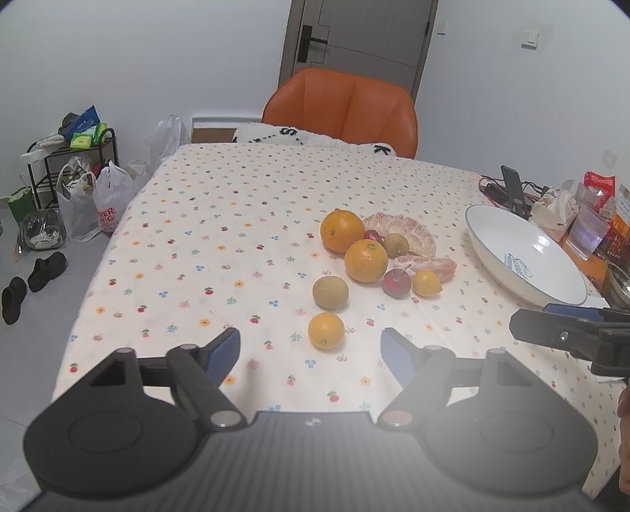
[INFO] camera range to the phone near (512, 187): 49.4 centimetres
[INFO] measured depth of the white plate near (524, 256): 34.7 centimetres
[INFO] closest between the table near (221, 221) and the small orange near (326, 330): the small orange
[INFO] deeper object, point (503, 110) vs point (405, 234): point (503, 110)
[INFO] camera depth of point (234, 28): 118.8 centimetres
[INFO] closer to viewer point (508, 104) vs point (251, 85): point (508, 104)
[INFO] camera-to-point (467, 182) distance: 57.1 centimetres
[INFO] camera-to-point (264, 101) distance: 152.5 centimetres
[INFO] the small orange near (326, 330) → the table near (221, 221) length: 17.8 centimetres
